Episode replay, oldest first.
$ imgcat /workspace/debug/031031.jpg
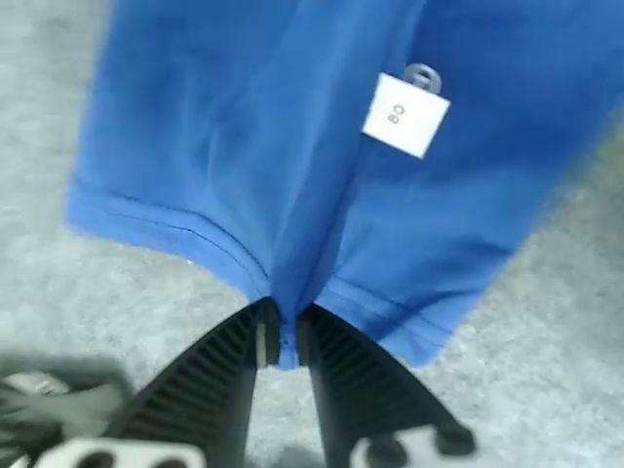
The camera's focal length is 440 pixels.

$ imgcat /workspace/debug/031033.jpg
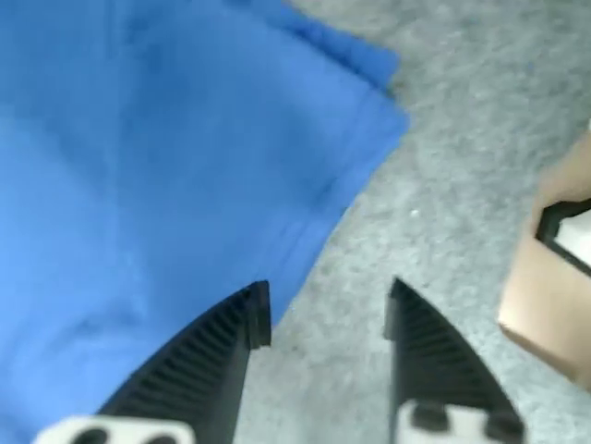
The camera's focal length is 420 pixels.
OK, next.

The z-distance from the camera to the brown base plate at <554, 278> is 179 millimeters.
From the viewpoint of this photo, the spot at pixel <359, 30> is 143 millimeters away.
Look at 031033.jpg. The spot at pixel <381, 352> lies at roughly 191 millimeters from the camera.
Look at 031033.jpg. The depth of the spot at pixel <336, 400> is 202 millimeters.
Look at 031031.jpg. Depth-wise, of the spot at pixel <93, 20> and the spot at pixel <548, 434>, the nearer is the spot at pixel <93, 20>.
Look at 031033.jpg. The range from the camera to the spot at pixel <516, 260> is 173 millimeters.
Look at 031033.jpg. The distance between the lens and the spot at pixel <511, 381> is 193 millimeters.
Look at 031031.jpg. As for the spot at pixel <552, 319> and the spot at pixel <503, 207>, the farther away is the spot at pixel <552, 319>.
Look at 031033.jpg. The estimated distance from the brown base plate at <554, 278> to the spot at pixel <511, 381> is 52 millimeters.
